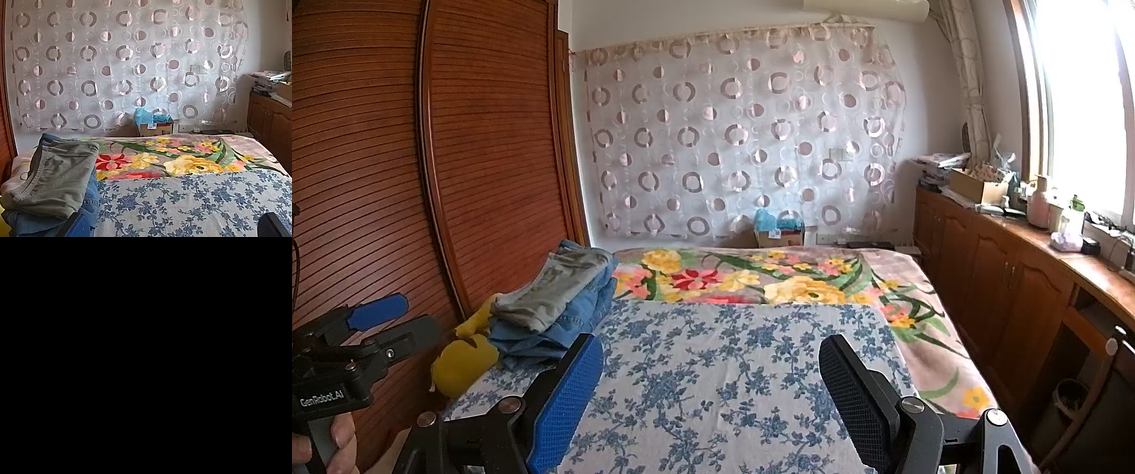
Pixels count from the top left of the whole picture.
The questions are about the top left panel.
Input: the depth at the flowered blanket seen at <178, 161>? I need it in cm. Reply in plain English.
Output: From the lens, the flowered blanket seen at <178, 161> is about 124.5cm away.
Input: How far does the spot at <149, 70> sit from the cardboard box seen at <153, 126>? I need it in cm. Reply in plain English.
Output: The real-world distance between the cardboard box seen at <153, 126> and the spot at <149, 70> is approximately 51.6cm.
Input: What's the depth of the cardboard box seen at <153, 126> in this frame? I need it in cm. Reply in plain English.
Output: The cardboard box seen at <153, 126> sits 207.8cm from the camera.
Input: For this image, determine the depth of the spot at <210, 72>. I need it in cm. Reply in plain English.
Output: The distance between the lens and the spot at <210, 72> is 221.1cm.
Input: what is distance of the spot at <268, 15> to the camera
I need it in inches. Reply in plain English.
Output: The estimated depth of the spot at <268, 15> from the camera is 82.9in.
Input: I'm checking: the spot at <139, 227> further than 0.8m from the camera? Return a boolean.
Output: false
